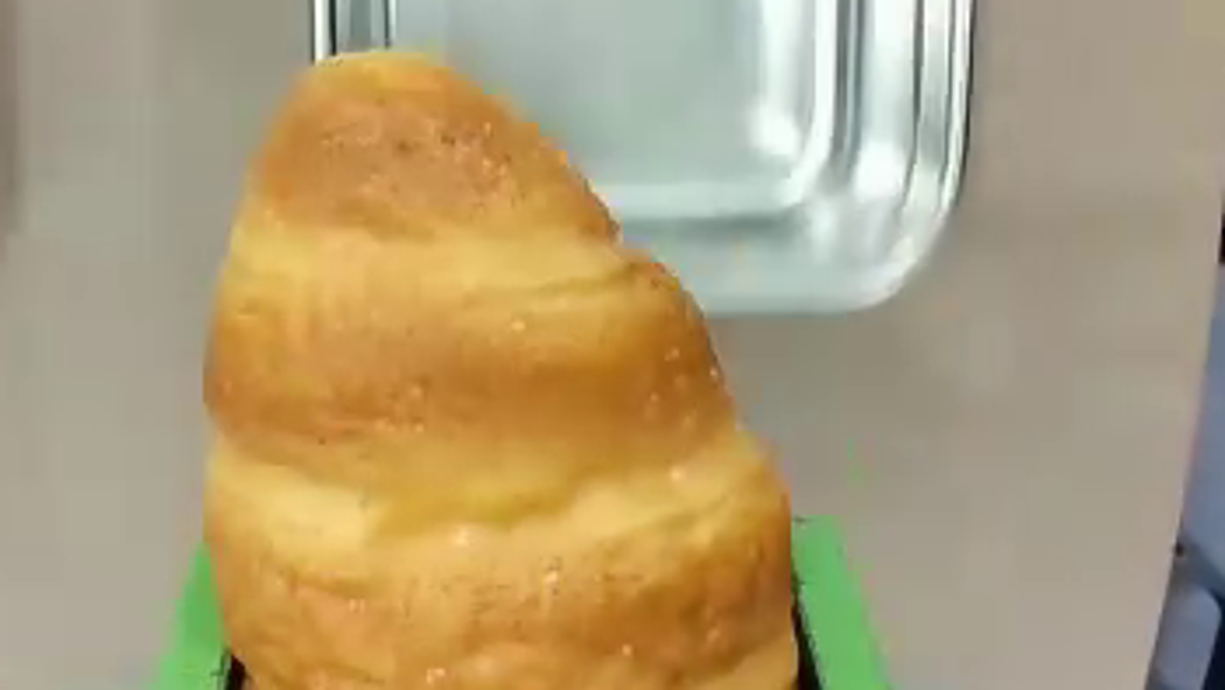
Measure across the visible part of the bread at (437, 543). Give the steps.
True span ≈ 5.2 cm
Edge pixels: (212, 555), (793, 525)
Apparent span = sqrt((793 - 212)^2 + (555 - 525)^2) = 582 px
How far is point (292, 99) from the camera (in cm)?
11.4
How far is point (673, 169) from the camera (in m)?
0.291
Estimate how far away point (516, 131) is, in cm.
11.0
